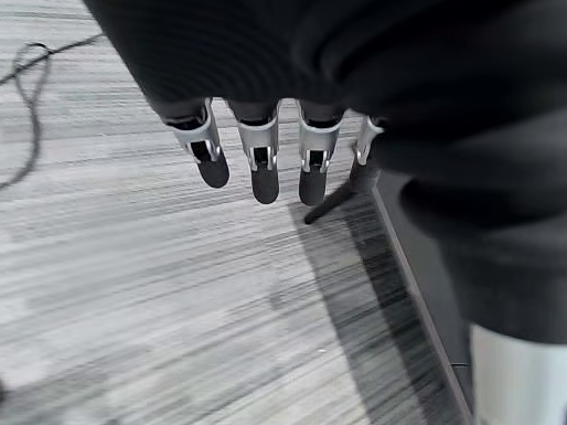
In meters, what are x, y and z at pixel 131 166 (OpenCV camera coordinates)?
(-0.275, -0.082, 0.649)

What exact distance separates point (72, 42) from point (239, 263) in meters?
0.510

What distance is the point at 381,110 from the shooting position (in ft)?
0.220

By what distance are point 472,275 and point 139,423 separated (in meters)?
0.605

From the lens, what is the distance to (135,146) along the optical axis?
66.3cm

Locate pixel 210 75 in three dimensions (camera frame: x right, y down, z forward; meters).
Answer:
(-0.017, -0.031, 0.083)

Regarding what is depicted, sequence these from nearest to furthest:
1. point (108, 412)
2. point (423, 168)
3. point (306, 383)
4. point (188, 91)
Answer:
1. point (423, 168)
2. point (188, 91)
3. point (108, 412)
4. point (306, 383)

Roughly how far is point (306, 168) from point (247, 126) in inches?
1.60

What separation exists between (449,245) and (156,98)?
0.082 m

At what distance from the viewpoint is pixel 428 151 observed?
0.061 meters

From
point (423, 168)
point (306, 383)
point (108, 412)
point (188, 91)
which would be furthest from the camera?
point (306, 383)

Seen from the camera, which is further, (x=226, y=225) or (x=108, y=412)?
(x=226, y=225)

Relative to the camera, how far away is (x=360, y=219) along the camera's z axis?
33.91 inches

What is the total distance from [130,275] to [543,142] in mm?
621

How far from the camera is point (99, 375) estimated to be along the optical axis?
51.7cm

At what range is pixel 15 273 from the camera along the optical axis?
52.1 centimetres

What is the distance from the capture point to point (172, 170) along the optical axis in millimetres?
679

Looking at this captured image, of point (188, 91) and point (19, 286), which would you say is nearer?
point (188, 91)

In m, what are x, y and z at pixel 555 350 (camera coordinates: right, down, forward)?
(0.050, 0.025, 0.060)

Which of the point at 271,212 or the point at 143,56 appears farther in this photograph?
the point at 271,212

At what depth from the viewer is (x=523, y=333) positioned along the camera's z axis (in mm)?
63

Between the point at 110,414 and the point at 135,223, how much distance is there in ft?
0.998

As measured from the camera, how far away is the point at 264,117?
13.3cm
